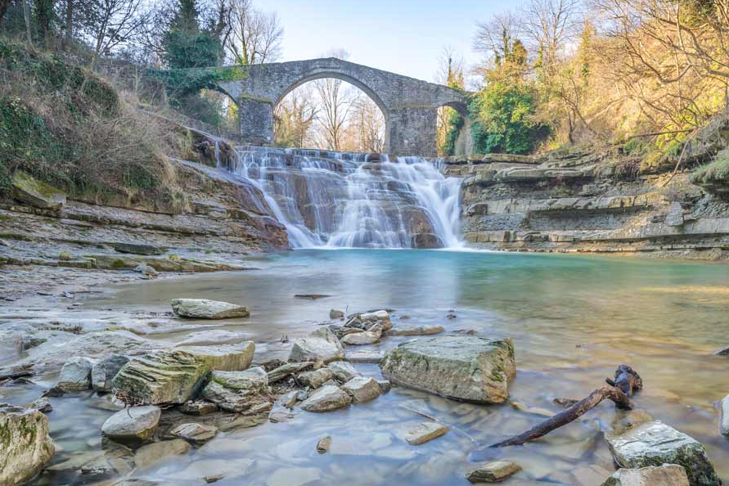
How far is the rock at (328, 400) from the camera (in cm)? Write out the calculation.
Edges: (299, 407), (350, 395)
Actual span ≈ 21.7 cm
Span in pixels = √((350 - 299)² + (407 - 395)²) = 52 px
Focal length ≈ 450 px
Distance = focal length · actual span / span in pixels = 450 · 21.7 / 52 = 187.8 cm
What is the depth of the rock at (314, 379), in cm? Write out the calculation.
Edges: (295, 382), (333, 373)
Actual span ≈ 18.1 cm
Span in pixels = √((333 - 295)² + (382 - 373)²) = 39 px
Distance = focal length · actual span / span in pixels = 450 · 18.1 / 39 = 208.8 cm
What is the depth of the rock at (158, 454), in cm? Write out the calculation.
Edges: (134, 463), (187, 442)
Actual span ≈ 18.8 cm
Span in pixels = √((187 - 134)² + (463 - 442)²) = 57 px
Distance = focal length · actual span / span in pixels = 450 · 18.8 / 57 = 148.4 cm
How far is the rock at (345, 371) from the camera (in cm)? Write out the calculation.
Edges: (331, 376), (352, 365)
Actual span ≈ 11.4 cm
Span in pixels = √((352 - 331)² + (376 - 365)²) = 24 px
Distance = focal length · actual span / span in pixels = 450 · 11.4 / 24 = 213.8 cm
